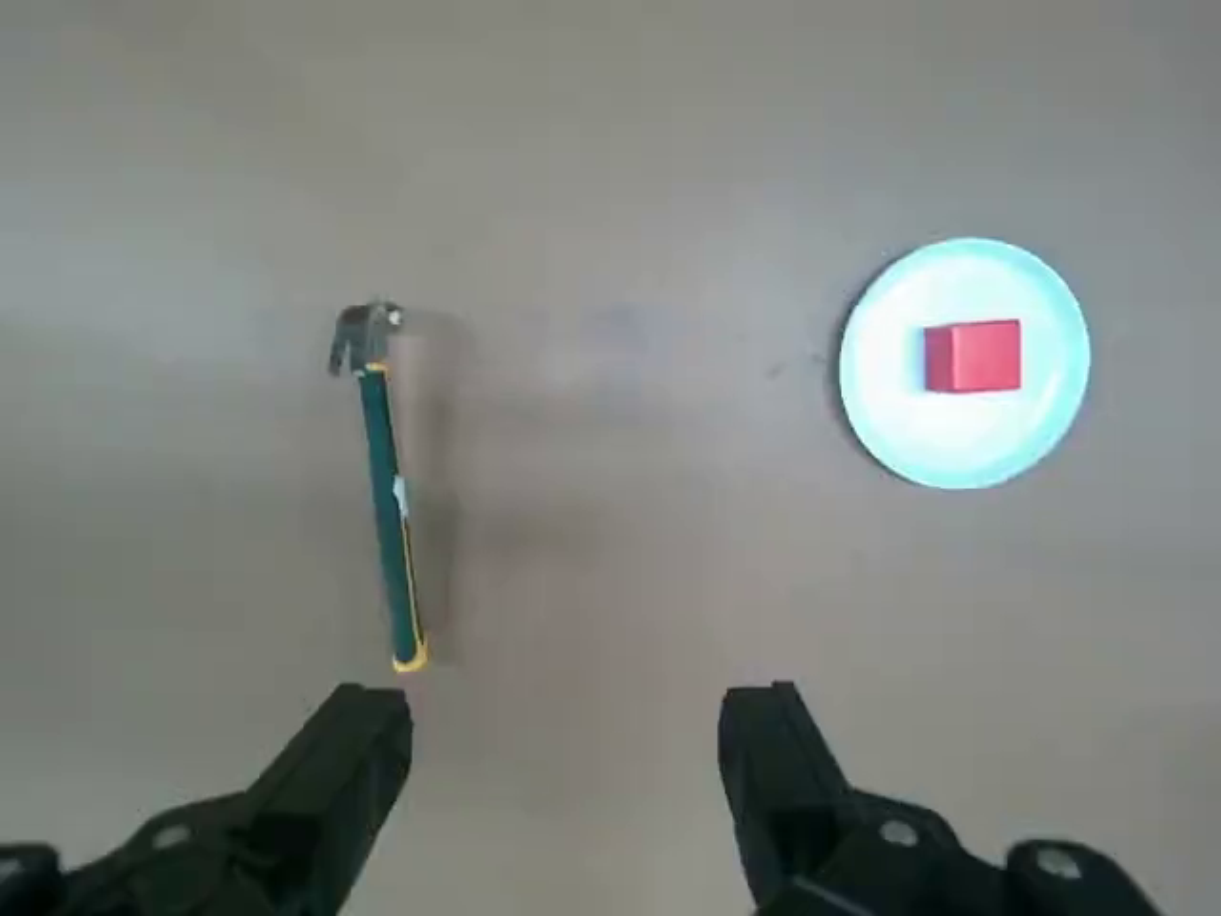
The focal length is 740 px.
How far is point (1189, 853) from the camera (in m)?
0.611
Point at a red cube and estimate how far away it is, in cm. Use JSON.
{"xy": [973, 353], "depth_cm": 51.0}
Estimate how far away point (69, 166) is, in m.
0.553
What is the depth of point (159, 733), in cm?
61.4
